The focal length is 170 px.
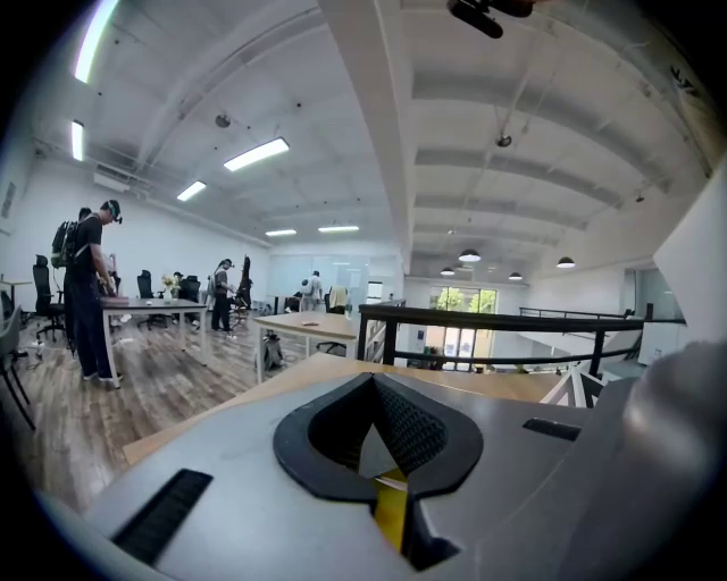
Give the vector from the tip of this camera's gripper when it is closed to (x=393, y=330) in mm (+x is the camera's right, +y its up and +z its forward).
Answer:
(128, -153, 721)

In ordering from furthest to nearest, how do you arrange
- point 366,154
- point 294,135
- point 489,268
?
1. point 489,268
2. point 366,154
3. point 294,135

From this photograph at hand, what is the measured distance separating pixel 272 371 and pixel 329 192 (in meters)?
4.056

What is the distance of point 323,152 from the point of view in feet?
8.544

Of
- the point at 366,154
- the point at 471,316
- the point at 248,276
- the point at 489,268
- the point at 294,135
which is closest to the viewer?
the point at 471,316

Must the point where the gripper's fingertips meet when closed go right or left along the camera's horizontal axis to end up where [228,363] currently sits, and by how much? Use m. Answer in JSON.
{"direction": "left", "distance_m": 1.746}

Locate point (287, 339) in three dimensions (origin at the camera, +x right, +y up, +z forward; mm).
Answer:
(-1519, -985, 3091)

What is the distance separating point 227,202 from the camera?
13.121 feet

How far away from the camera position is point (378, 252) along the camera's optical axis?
526.5 cm

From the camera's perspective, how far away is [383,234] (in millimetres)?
5250

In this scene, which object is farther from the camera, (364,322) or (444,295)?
(444,295)

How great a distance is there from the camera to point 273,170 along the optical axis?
300.3 cm

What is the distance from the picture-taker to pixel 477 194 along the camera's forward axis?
3282 mm

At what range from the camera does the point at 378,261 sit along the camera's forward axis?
17.891ft

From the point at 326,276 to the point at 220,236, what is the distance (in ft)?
11.485

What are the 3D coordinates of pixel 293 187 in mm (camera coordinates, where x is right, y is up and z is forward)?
(-1793, 2520, 3693)

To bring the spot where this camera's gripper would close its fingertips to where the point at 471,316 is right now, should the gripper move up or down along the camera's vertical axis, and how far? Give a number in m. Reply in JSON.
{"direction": "down", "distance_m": 0.073}

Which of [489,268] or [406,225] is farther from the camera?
[489,268]

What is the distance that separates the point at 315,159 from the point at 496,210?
14.063 feet

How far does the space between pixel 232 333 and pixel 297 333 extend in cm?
276.9

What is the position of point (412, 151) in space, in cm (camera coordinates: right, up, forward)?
(79.1, 234.4, 239.1)

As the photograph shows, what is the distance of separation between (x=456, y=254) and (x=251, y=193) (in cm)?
650.8

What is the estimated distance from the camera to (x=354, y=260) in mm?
5322

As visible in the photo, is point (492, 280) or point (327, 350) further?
point (492, 280)

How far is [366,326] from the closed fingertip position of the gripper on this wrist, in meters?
0.768

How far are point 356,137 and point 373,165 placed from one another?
72.1 cm

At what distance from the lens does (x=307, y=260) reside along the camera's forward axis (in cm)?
541.1
